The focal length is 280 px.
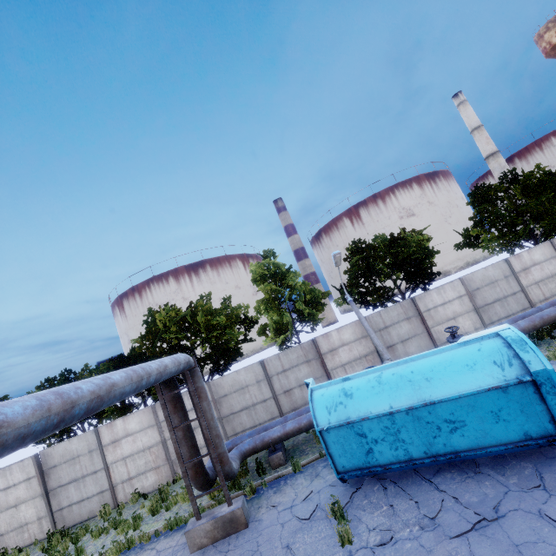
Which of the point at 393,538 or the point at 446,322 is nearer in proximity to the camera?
the point at 393,538

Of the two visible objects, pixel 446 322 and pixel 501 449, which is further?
pixel 446 322

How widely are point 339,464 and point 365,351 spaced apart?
751 cm

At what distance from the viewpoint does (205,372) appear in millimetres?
73750

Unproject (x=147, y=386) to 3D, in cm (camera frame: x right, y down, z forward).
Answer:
(-291, 241, 618)

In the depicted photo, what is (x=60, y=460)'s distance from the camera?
1339cm

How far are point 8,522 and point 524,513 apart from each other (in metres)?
19.9

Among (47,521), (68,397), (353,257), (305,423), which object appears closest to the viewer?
(68,397)

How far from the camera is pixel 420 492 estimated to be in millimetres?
6750

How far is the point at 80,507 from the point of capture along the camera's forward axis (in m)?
13.1

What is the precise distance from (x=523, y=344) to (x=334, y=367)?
900cm

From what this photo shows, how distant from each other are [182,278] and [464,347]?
7766cm

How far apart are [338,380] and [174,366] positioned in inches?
192

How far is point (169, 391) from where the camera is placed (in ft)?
30.6

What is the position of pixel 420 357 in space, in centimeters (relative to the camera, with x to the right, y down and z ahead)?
(392, 220, 768)

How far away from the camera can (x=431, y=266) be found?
19.6 metres

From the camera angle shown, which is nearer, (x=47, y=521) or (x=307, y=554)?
(x=307, y=554)

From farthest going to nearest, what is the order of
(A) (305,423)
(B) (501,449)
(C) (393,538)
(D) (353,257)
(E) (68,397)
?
(D) (353,257)
(A) (305,423)
(B) (501,449)
(C) (393,538)
(E) (68,397)

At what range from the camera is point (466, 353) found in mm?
6961

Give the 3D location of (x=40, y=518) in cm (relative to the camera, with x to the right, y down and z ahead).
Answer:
(-1103, 1115, 1291)

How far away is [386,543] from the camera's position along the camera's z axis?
18.9ft

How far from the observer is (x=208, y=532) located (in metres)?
7.98

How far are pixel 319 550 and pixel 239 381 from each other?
8.30m
